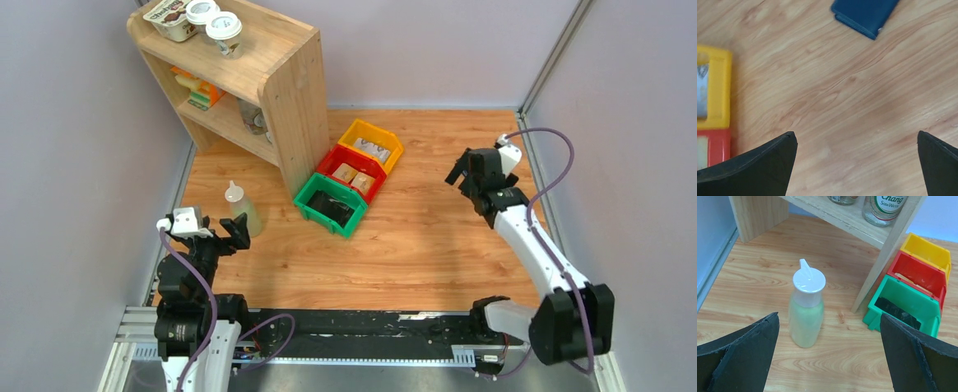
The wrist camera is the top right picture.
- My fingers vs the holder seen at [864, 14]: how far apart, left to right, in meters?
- 0.016 m right
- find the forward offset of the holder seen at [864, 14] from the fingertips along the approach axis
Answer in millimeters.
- Approx. 204 mm
